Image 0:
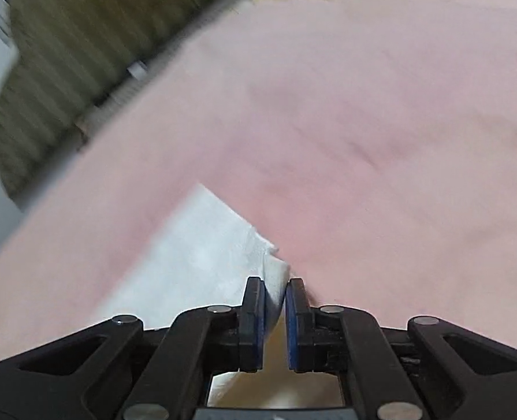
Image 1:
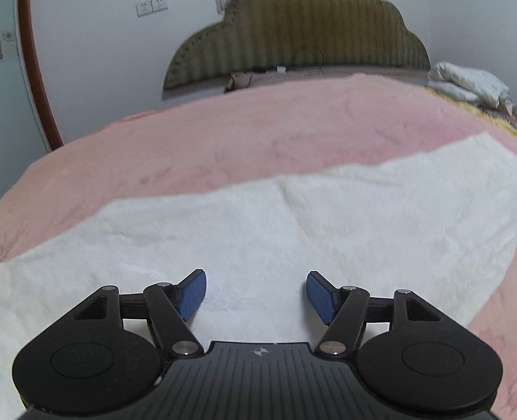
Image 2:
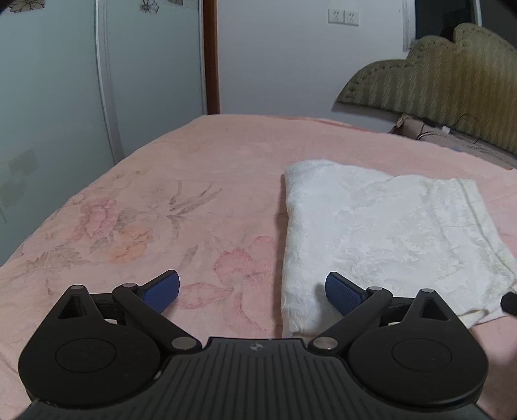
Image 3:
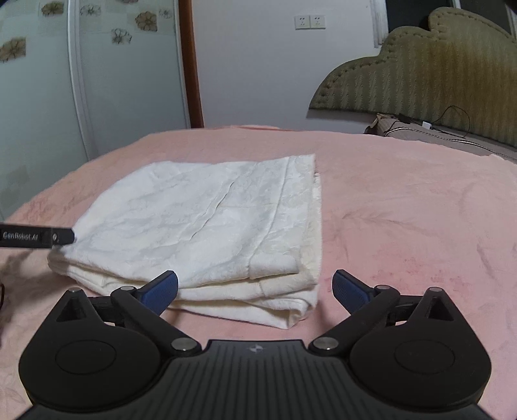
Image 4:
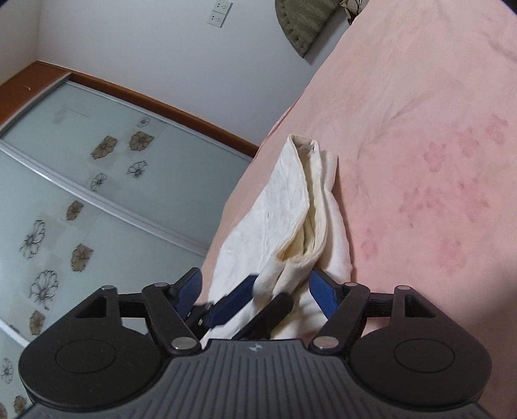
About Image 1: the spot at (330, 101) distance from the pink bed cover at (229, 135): 9.8 in
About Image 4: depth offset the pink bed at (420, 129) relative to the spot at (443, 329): 2.9 in
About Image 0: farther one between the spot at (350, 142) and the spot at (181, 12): the spot at (181, 12)
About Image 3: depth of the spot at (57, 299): 6.0 in
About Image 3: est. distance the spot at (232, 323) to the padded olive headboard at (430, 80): 56.4 in
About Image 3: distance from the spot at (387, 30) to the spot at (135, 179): 57.1 in
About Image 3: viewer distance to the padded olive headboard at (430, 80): 34.6 in
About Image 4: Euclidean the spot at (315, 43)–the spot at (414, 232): 52.0 in
